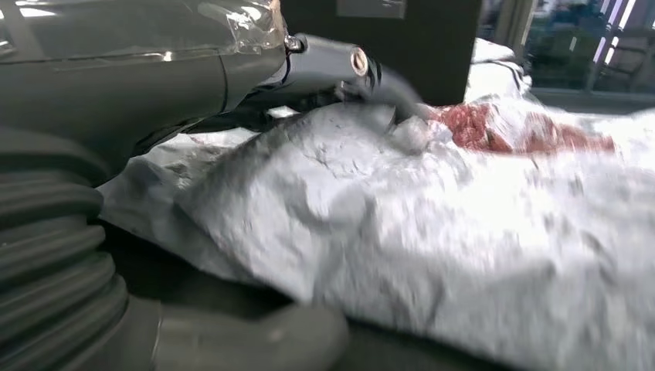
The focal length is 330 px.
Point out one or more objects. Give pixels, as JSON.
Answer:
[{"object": "parcel", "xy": [463, 232]}]

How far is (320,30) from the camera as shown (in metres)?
0.230
